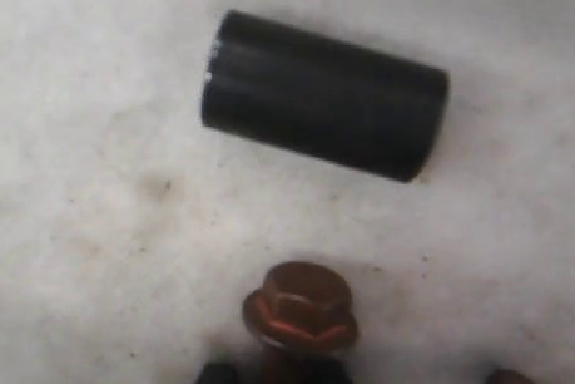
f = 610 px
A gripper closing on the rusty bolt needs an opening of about 19 millimetres.
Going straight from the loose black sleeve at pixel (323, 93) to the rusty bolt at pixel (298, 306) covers 35 millimetres.
